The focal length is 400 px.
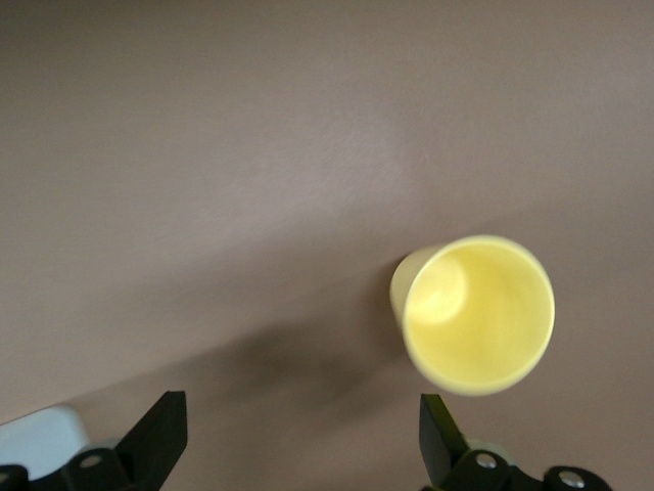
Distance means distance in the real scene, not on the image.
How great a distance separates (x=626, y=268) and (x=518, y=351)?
0.151 metres

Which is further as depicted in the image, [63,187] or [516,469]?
[63,187]

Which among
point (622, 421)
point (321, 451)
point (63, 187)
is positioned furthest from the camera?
point (622, 421)

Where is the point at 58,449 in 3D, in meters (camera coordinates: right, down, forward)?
(-0.159, 0.117, 0.230)

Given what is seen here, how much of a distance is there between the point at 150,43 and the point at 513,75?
0.246m

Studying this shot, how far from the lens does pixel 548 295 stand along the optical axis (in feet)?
0.656

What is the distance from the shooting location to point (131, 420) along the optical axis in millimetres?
264

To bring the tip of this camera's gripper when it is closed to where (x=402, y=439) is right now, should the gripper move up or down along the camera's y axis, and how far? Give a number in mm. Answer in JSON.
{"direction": "down", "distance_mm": 74}

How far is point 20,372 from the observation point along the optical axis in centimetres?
25.5

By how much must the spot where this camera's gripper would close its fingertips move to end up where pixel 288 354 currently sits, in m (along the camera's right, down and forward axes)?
(-0.018, 0.010, 0.108)

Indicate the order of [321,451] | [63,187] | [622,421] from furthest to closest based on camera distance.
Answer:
[622,421] > [321,451] > [63,187]

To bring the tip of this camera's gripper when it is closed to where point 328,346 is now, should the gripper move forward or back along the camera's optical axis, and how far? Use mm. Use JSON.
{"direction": "forward", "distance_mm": 110}

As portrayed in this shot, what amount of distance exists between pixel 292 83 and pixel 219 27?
59mm

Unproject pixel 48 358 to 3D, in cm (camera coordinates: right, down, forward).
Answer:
(-18.4, 7.1, 25.7)

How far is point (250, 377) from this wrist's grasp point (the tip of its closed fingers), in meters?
0.118

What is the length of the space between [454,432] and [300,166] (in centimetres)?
19.3

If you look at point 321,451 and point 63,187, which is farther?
point 321,451

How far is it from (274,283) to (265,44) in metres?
0.158

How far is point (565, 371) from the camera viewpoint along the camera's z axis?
29.4 centimetres

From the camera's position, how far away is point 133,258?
25.9 centimetres

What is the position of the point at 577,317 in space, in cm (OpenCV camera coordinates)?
(18.4, 5.0, 29.2)

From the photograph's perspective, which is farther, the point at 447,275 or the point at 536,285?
the point at 447,275

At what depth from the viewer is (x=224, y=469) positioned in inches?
10.74

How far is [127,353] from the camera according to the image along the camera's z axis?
26.2 cm

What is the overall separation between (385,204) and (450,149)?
0.059 m

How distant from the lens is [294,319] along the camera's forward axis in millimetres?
271

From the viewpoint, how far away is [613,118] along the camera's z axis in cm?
28.6
